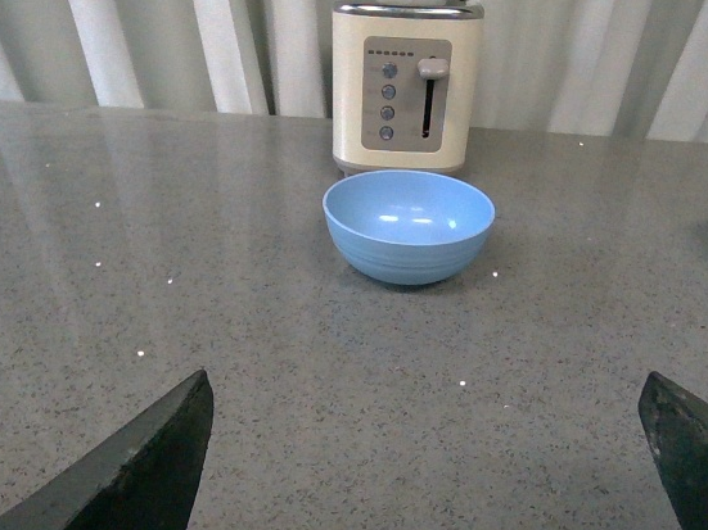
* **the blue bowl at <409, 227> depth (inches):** 18.7
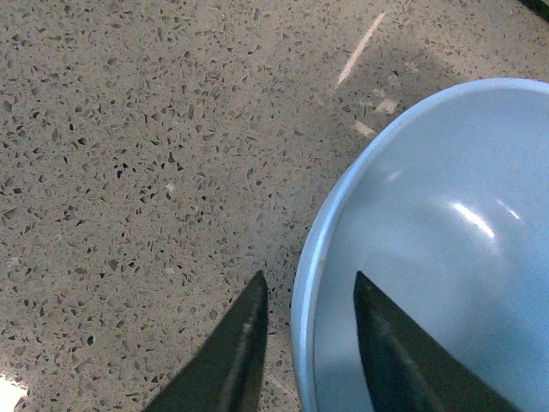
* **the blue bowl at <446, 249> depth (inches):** 5.8
